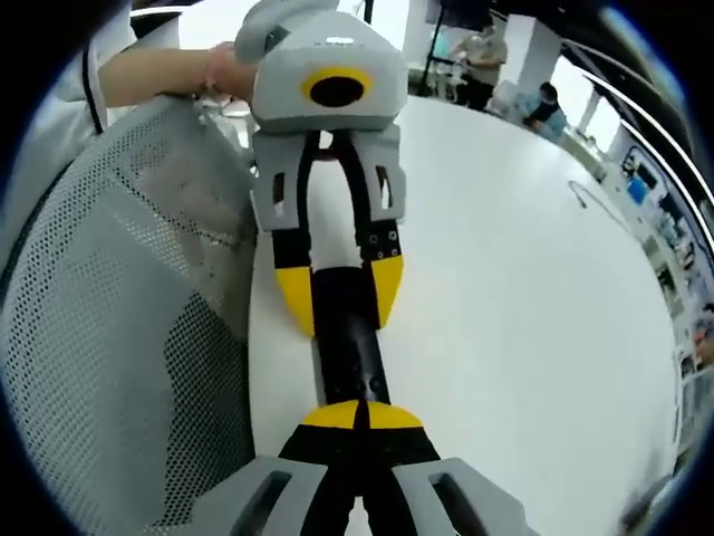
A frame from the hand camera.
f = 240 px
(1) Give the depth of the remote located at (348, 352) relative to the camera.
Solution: About 5.3 inches
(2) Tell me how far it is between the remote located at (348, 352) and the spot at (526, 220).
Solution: About 11.5 inches
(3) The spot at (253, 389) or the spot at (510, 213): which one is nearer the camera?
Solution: The spot at (253, 389)
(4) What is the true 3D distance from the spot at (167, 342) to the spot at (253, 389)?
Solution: About 3.4 inches
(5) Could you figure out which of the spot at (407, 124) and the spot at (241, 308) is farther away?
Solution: The spot at (407, 124)
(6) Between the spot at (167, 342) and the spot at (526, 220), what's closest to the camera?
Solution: The spot at (167, 342)
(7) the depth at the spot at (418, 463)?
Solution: About 2.1 inches
